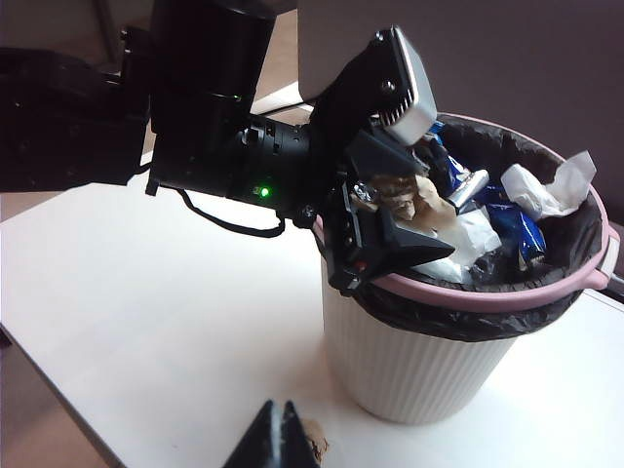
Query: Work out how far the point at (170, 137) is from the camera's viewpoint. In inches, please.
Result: About 9.5 in
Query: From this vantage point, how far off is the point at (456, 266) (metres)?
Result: About 0.338 m
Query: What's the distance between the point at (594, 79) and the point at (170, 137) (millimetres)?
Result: About 603 mm
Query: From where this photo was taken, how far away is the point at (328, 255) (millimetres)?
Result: About 265 mm
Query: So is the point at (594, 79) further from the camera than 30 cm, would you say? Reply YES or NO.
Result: YES
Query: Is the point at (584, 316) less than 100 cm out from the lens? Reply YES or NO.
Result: YES
